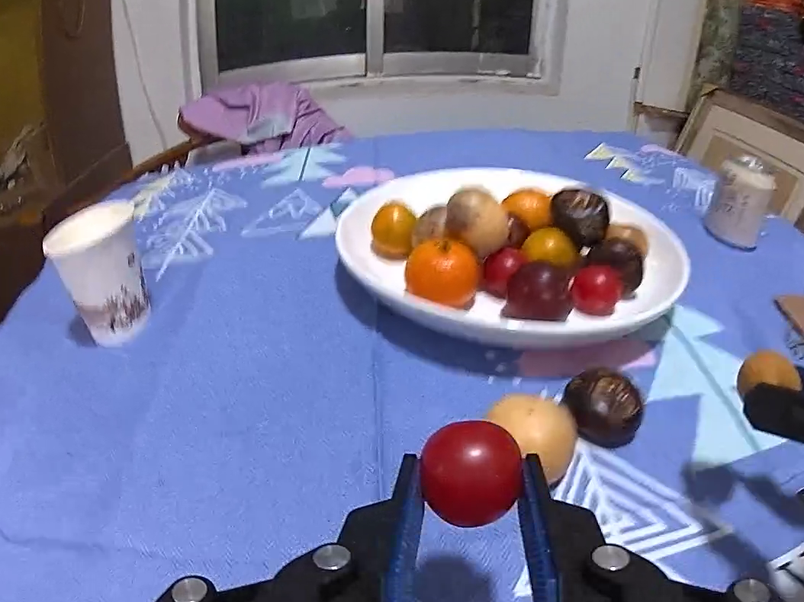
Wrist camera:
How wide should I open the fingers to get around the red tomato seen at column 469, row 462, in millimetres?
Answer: 24 millimeters
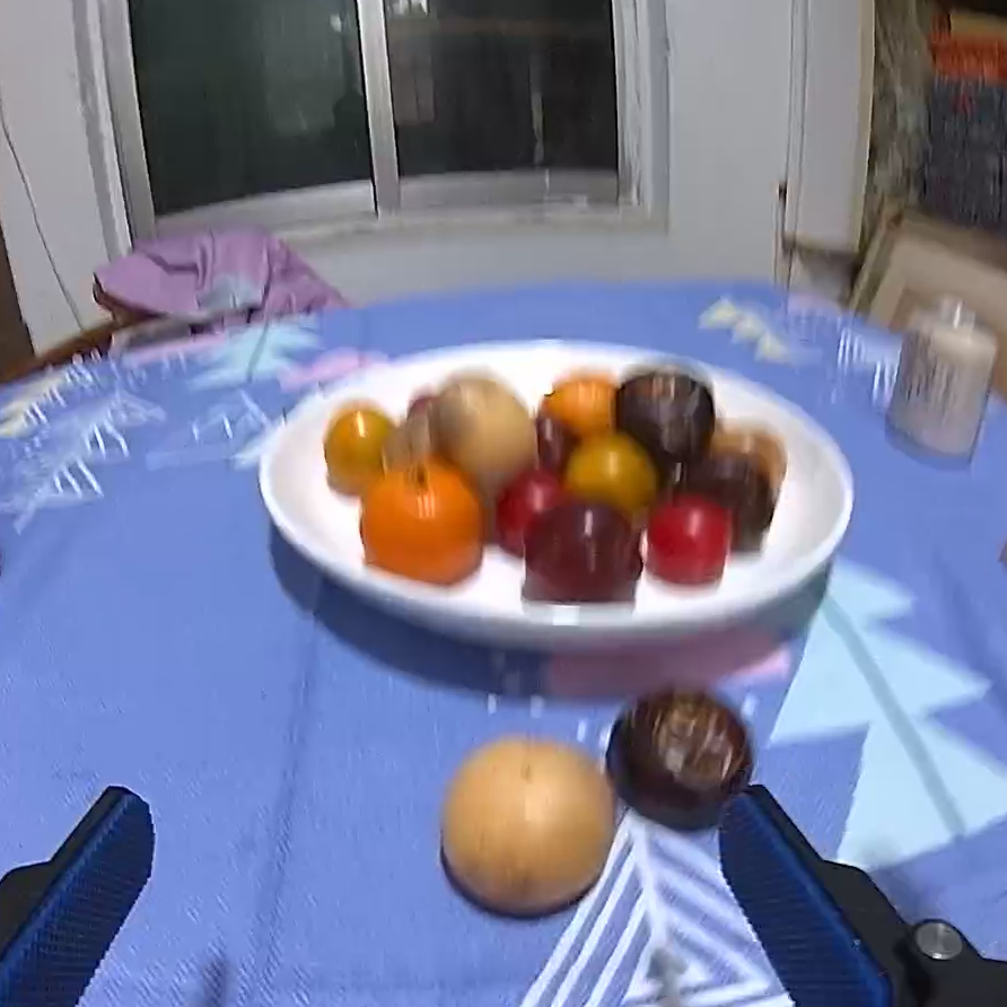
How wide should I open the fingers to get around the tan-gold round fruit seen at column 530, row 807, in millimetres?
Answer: 43 millimeters
